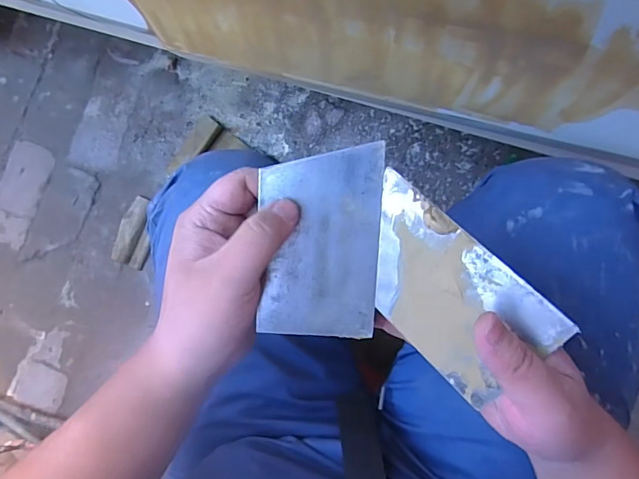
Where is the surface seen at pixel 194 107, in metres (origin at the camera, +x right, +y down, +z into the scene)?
(-0.245, -0.260, 0.883)

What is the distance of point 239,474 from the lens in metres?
0.356

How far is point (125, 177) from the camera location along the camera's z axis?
0.897 m

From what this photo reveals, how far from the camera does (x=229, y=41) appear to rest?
45.1 centimetres

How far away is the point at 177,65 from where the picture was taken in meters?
0.897

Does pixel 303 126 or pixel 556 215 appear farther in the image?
pixel 303 126

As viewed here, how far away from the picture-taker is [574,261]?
310 mm

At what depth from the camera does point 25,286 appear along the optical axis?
924 mm

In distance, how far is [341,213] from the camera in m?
0.272

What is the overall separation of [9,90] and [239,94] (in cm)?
52.0

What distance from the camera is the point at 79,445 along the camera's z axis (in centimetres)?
28.5

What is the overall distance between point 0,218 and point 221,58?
741 mm

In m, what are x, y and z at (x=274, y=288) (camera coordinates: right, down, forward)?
(-0.028, 0.031, 0.282)

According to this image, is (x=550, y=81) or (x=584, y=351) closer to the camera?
(x=584, y=351)

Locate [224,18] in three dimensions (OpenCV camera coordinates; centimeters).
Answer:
(-8.9, -20.6, 41.7)

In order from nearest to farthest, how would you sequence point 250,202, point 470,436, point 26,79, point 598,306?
point 250,202 < point 598,306 < point 470,436 < point 26,79

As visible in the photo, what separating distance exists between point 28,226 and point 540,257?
3.207 ft

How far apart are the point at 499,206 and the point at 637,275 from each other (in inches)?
4.05

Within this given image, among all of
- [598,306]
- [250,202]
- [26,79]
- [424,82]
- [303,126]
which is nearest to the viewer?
[250,202]

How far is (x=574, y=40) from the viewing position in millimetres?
301

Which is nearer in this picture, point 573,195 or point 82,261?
point 573,195

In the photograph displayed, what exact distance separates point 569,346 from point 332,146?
0.593 metres

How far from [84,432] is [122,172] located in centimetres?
70.8
